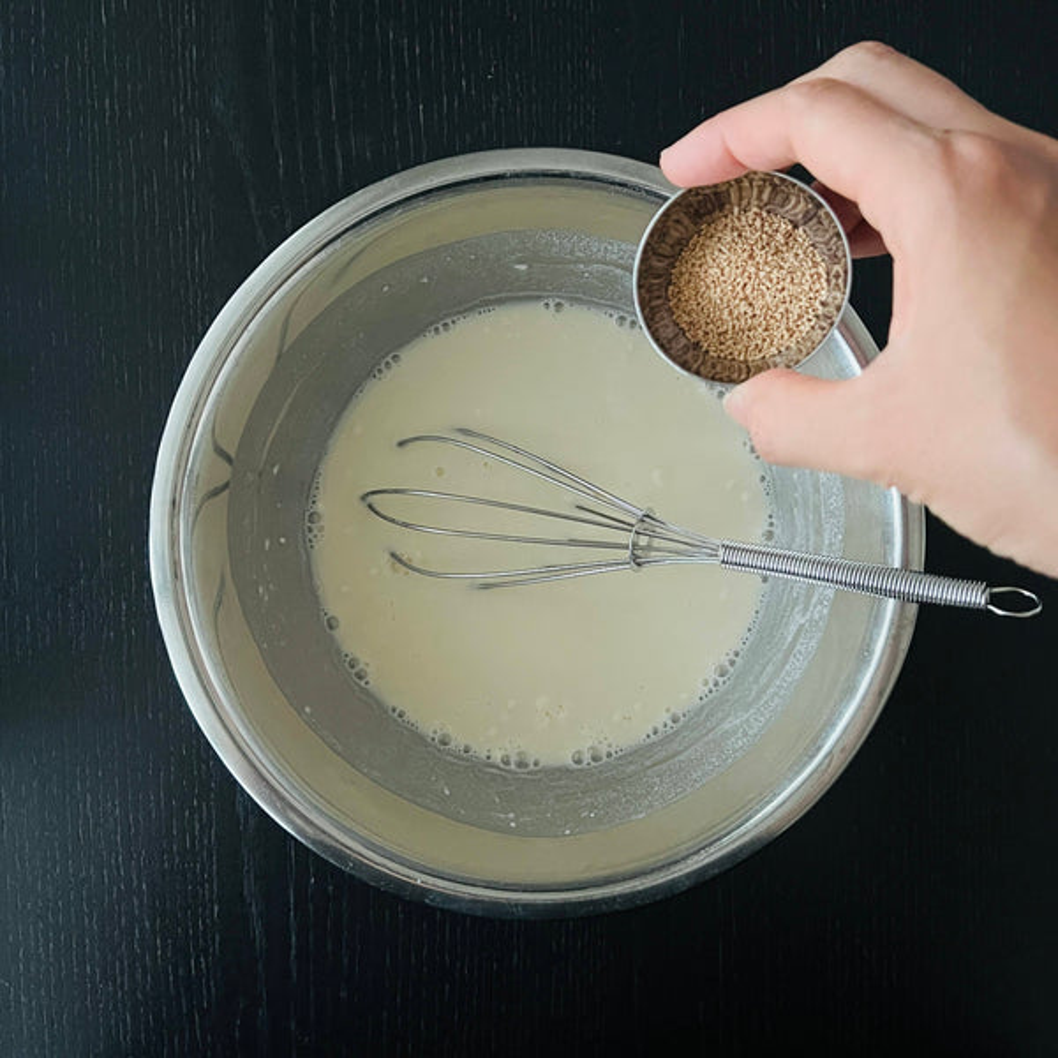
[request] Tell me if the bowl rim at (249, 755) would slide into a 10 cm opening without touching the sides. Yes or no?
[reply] No.
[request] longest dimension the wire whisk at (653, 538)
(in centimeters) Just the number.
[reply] 22.2
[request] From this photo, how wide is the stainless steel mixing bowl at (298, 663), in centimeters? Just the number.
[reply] 23.7
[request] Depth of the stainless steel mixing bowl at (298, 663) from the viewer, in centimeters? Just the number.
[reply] 57.5
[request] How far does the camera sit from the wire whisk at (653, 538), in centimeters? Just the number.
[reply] 57.0
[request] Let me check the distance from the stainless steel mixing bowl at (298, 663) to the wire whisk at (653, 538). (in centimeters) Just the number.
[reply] 12.2
